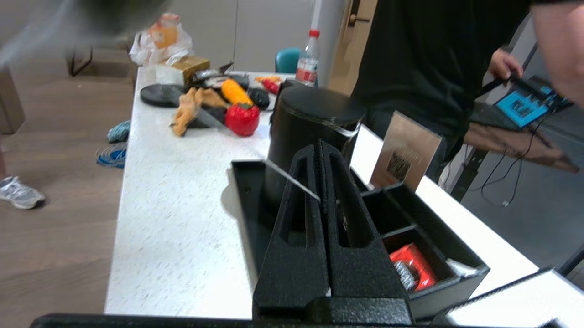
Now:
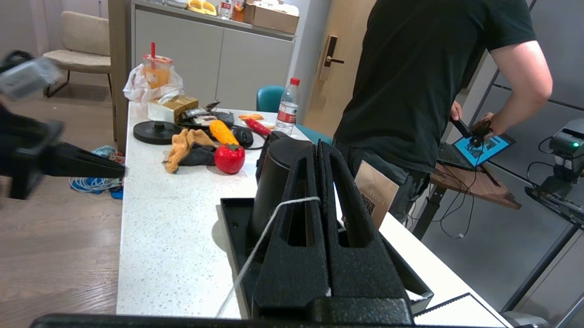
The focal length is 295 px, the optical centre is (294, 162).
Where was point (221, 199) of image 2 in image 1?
[232, 163]
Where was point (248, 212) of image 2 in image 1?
[261, 176]
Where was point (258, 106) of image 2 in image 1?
[277, 69]
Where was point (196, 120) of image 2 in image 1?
[207, 82]
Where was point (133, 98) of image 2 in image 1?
[141, 61]
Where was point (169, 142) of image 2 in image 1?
[177, 104]
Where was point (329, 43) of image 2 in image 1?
[353, 0]
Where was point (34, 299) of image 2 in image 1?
[68, 268]
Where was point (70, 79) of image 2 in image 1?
[93, 56]
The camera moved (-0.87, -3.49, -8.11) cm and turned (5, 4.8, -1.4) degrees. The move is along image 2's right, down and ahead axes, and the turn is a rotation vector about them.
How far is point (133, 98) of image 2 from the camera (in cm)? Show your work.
In image 1: (141, 61)
Lens distortion: small
Without the rotation = (141, 61) rotated by (-5, -4.8, 1.4) degrees = (115, 81)
Shift in x = 115 - 133 = -18 px
Pixels from centre = 115 - 294 = -179 px
Depth = (focal length · move right - pixels from centre · move ahead) / shift = (295 · (-0.87) - (-179) · (-8.11)) / (-18) = (-256.65 - 1451.69) / (-18) = -1708.34 / (-18) = 94.9 cm
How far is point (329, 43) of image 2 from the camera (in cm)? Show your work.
In image 1: (353, 0)
Lens distortion: small
Without the rotation = (353, 0) rotated by (-5, -4.8, 1.4) degrees = (329, 35)
Shift in y = 35 - 43 = -8 px, too small to triangulate
Depth ≈ 234.1 cm
